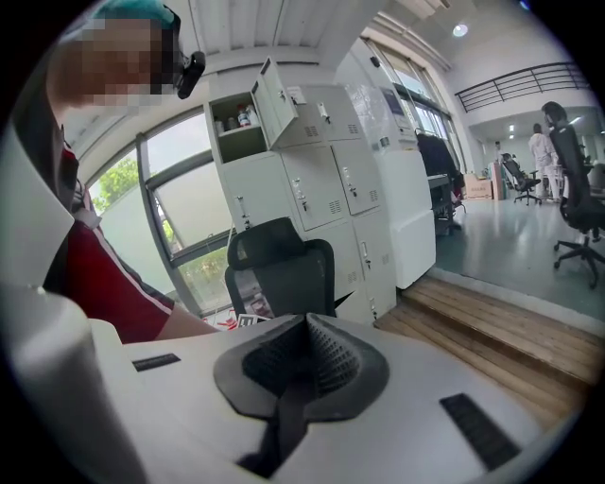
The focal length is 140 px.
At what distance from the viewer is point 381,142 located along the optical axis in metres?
0.838

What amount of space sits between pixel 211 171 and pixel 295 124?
107.8 centimetres

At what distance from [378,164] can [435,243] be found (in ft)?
2.937

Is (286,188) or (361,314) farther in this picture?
(361,314)

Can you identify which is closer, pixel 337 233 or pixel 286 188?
pixel 286 188

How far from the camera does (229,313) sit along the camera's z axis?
44.14 inches

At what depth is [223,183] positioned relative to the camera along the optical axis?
0.606 meters

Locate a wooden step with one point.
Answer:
[510, 331]

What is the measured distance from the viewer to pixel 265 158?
64.1cm

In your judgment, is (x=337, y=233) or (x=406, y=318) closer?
(x=337, y=233)

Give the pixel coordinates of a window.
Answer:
[180,228]

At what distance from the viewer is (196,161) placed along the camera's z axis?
42.73 inches

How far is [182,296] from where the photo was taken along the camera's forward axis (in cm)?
119.8

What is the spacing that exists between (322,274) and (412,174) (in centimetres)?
103.8

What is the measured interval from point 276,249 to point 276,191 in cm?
30.1

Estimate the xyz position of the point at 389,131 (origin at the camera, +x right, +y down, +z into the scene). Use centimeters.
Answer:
(66.7, -88.4, 85.4)

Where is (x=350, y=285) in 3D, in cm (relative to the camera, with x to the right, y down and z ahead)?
(29.6, 27.1, 89.1)

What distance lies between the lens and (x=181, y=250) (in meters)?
1.163

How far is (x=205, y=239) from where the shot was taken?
1.214m
